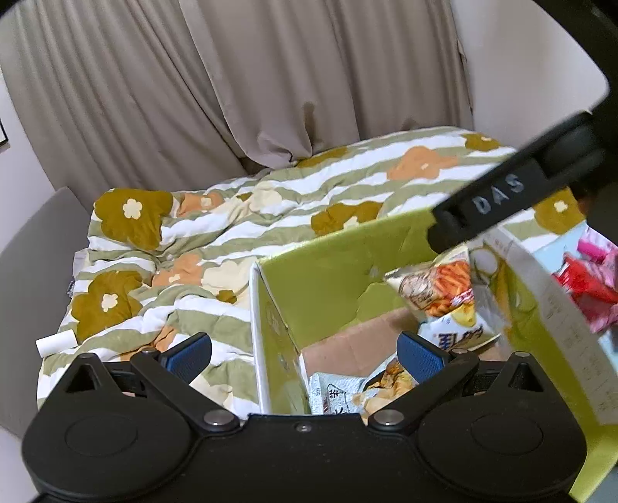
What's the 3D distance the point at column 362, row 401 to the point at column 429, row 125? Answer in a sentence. A string stretched from the point at column 362, row 401 to the point at column 429, row 125 would measure 1483 millimetres.
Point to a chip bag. column 370, row 391
